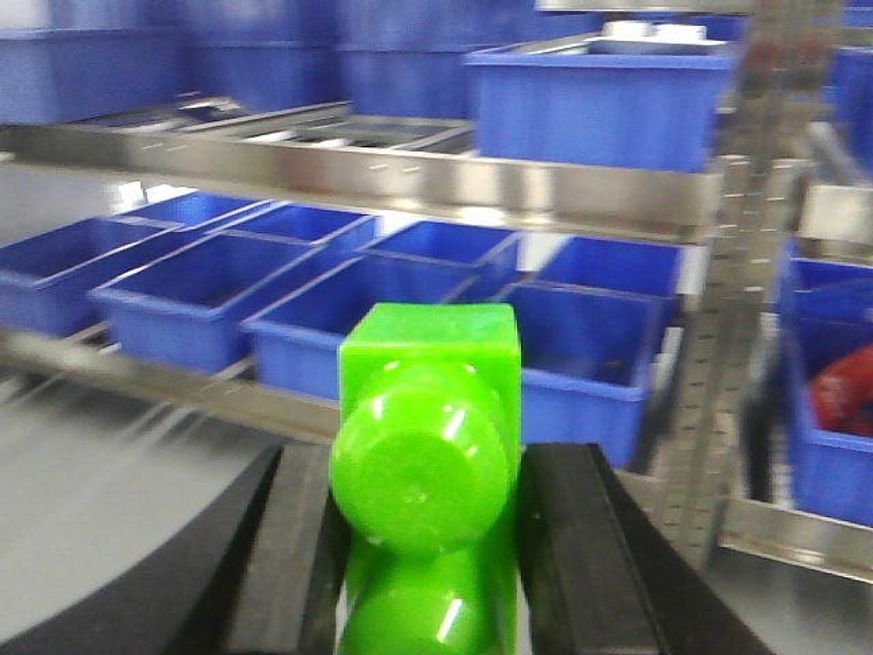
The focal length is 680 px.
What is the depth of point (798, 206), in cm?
93.9
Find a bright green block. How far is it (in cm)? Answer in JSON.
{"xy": [428, 440], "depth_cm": 9.7}
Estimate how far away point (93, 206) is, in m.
2.402
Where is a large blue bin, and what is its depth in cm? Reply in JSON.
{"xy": [298, 333], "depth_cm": 137.1}
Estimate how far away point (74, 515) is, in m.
1.713
